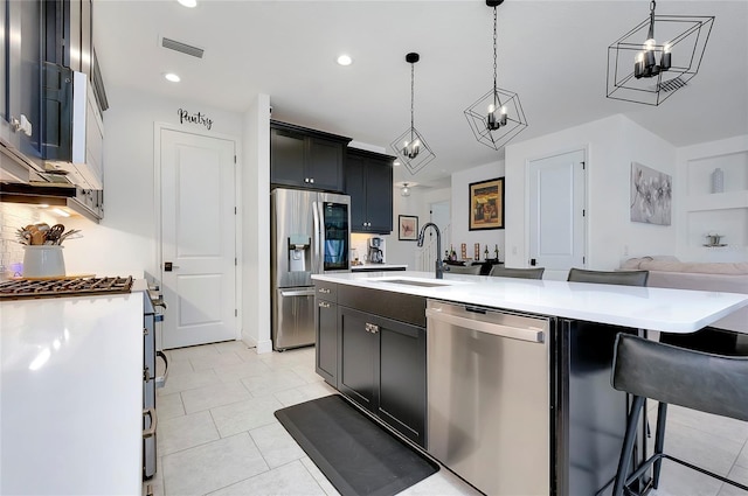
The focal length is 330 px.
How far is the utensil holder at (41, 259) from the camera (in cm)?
209.0
